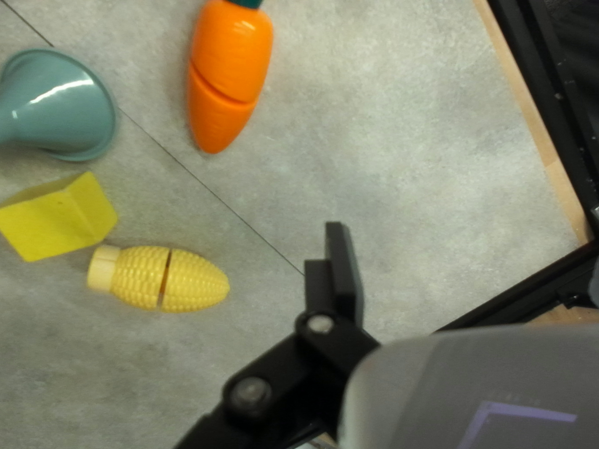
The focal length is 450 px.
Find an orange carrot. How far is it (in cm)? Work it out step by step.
Position in the image: (234, 58)
Edges: (188, 71), (264, 80)
Size in pixels = sqrt((264 - 188)**2 + (80 - 71)**2) = 77 px
True size ~ 3.3 cm
Distance from the camera = focal length * true size / size in pixels = 450 * 3.3 / 77 = 19.3 cm
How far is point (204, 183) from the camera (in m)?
0.254
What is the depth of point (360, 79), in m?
0.231
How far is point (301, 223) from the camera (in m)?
0.278
